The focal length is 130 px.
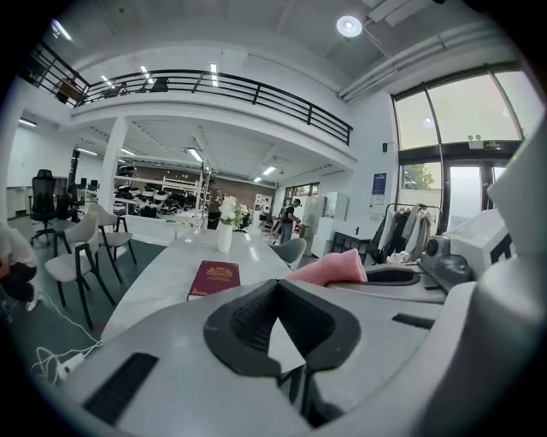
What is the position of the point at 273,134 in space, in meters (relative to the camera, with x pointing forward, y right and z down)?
(2.213, -0.017, -1.564)

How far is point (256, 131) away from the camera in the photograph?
214.3 cm

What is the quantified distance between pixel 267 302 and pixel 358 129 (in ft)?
14.092

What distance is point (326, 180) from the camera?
3.914m

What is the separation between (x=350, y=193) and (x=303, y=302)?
354.9cm

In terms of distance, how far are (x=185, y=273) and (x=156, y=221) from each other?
110.91 inches

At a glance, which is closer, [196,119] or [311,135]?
[196,119]

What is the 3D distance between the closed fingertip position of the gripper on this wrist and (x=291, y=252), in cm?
110.3

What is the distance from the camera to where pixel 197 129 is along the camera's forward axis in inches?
94.03

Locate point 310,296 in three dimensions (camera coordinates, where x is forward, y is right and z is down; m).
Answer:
(0.075, 0.024, 0.052)

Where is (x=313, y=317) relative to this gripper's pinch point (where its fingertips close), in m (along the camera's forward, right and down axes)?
(-0.045, 0.016, 0.007)

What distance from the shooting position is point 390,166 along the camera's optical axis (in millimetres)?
2020

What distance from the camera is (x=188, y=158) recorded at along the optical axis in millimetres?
4122

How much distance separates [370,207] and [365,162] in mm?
1132

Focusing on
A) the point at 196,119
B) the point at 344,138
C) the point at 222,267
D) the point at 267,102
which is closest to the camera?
the point at 222,267

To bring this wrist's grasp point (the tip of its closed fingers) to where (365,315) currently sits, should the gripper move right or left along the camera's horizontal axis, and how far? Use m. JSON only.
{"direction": "right", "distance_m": 0.039}

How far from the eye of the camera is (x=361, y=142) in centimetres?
267.4

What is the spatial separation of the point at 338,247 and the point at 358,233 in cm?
57.1

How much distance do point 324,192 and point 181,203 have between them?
3827 mm

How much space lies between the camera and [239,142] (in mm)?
3184

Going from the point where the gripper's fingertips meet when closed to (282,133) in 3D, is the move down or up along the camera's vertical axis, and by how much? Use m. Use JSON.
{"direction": "up", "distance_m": 1.677}

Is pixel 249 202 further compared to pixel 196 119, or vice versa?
pixel 249 202

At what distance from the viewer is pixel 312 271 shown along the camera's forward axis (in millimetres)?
126

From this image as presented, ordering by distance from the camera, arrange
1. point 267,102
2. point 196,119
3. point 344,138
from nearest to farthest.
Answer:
1. point 196,119
2. point 267,102
3. point 344,138

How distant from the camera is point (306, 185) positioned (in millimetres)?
4762

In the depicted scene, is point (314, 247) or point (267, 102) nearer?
point (267, 102)

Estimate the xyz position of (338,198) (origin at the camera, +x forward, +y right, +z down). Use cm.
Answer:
(293.0, 155.1, -44.1)
